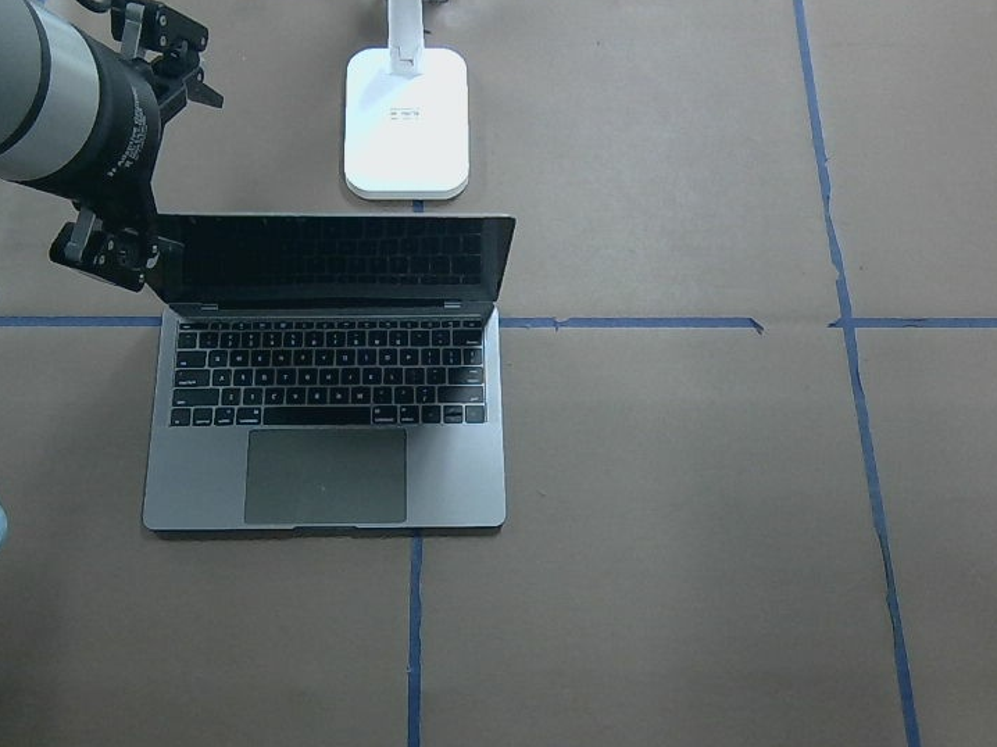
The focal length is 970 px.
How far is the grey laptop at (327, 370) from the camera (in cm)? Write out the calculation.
Actual span ≈ 31.0 cm
Opposite edges: (154, 370), (500, 370)
Apparent span = 500 - 154 = 346 px
Distance = focal length × actual span / apparent span = 970 × 31.0 / 346 = 86.9 cm
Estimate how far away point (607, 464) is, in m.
0.853
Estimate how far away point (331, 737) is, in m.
0.766
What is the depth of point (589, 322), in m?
0.898
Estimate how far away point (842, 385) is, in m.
0.882
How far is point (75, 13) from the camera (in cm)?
101.3
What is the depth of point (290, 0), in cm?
102.8
